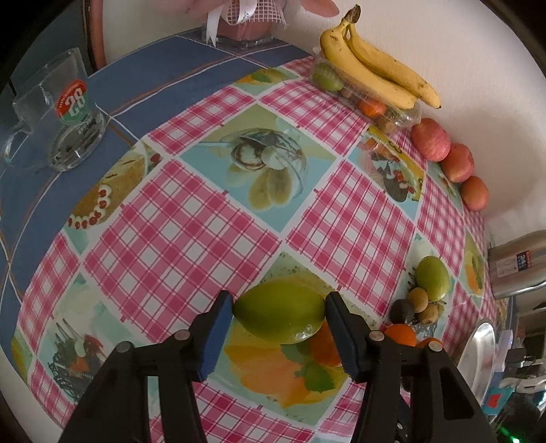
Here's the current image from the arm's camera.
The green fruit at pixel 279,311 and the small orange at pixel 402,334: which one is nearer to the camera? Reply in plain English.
Of the two, the green fruit at pixel 279,311 and the small orange at pixel 402,334, the one nearest the camera is the green fruit.
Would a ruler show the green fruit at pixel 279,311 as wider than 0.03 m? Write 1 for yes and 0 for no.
1
